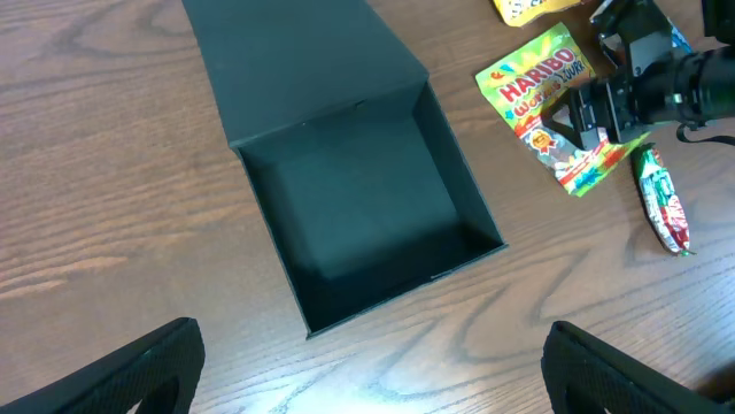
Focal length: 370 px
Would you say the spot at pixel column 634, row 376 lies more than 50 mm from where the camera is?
yes
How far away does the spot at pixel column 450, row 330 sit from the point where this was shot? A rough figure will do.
approximately 40 cm
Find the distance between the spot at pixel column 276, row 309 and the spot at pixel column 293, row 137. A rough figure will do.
approximately 18 cm
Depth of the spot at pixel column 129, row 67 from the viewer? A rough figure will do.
approximately 42 cm
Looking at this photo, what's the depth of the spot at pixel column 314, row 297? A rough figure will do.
approximately 39 cm
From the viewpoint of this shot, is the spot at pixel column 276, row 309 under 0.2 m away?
no
